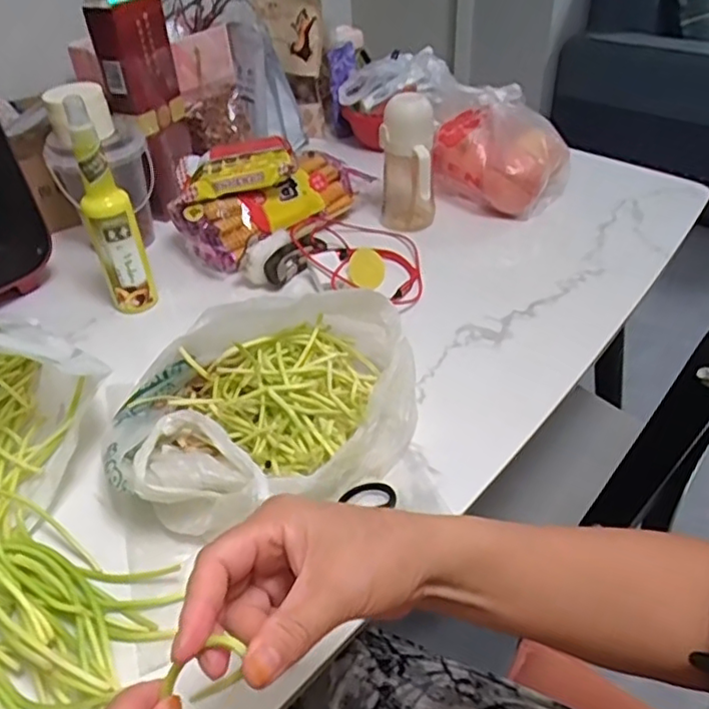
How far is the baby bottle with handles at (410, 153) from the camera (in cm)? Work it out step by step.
Opposite edges: (407, 92), (406, 231)
Actual span ≈ 18.5 cm
Span in the image = √((407 − 406)² + (231 − 92)²) = 139 px
Focal length ≈ 620 px
Distance = focal length × actual span / span in the image = 620 × 18.5 / 139 = 82.5 cm
